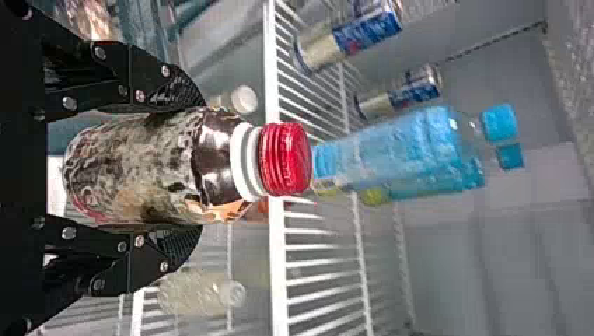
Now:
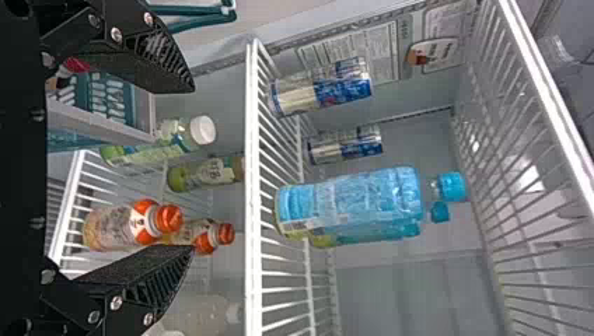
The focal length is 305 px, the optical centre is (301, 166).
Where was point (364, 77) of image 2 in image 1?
[386, 10]
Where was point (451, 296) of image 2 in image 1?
[546, 256]
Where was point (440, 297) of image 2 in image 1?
[530, 257]
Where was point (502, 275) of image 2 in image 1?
out of view
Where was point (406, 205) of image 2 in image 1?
[437, 151]
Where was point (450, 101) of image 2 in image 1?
[538, 15]
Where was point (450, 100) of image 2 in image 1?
[537, 13]
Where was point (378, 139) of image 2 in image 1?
[432, 80]
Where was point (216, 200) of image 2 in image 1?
hidden
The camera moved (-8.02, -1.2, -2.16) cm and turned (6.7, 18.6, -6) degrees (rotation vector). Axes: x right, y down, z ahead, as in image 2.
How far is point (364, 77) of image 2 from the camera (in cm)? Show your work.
Same point in image 1: (386, 10)
Lens distortion: small
With the camera's turn undone = (386, 10) rotated by (-6.7, -18.6, 6) degrees = (296, 62)
Parallax in x = 296 - 364 = -68 px
Pixels from centre = 296 - 301 = -5 px
Depth = (focal length · move right - pixels from centre · move ahead) / parallax = (305 · (-8.02) - (-5) · (-2.16)) / (-68) = (-2446.1 - 10.8) / (-68) = -2456.9 / (-68) = 36.1 cm
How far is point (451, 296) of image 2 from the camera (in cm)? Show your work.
Same point in image 1: (546, 256)
Lens distortion: small
With the camera's turn undone = (546, 256) rotated by (-6.7, -18.6, 6) degrees = (409, 295)
Parallax in x = 409 - 451 = -42 px
Pixels from centre = 409 - 301 = 108 px
Depth = (focal length · move right - pixels from centre · move ahead) / parallax = (305 · (-8.02) - 108 · (-2.16)) / (-42) = (-2446.1 - (-233.28)) / (-42) = -2212.82 / (-42) = 52.7 cm
